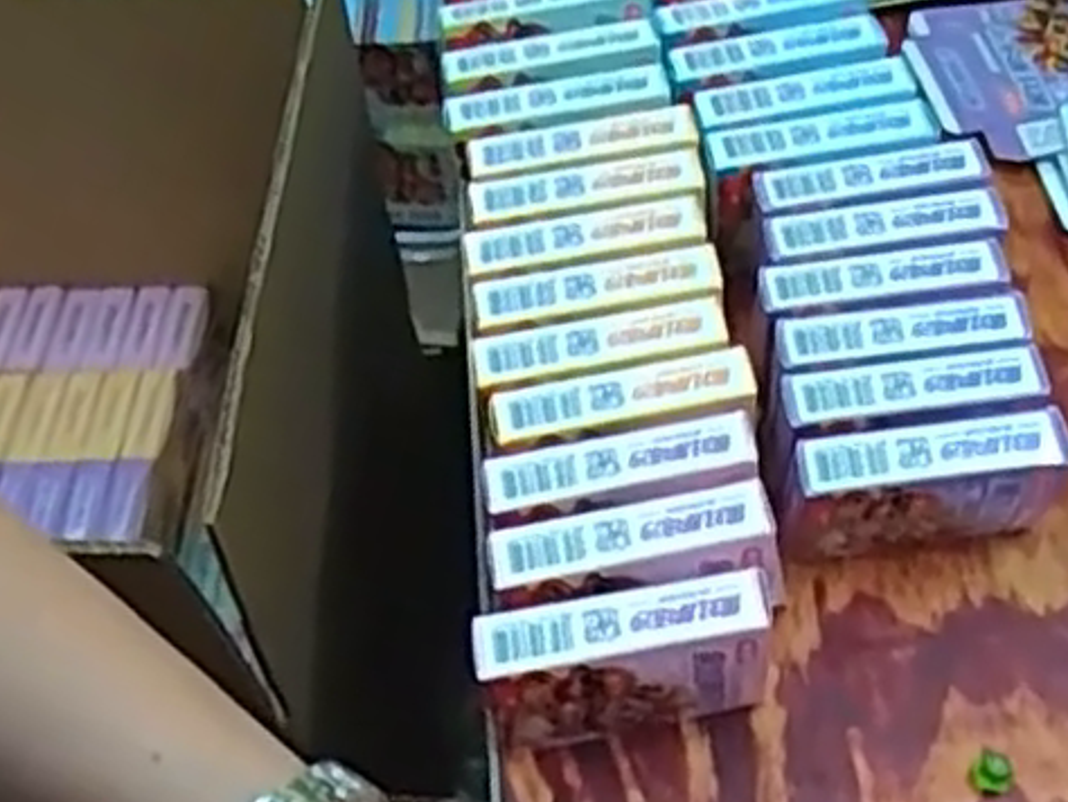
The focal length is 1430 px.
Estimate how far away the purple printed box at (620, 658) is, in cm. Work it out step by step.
Edges: (475, 677), (772, 624)
True span ≈ 10.0 cm
Span in pixels = √((772 - 475)² + (677 - 624)²) = 302 px
Distance = focal length · true span / span in pixels = 1430 · 10.0 / 302 = 47.4 cm
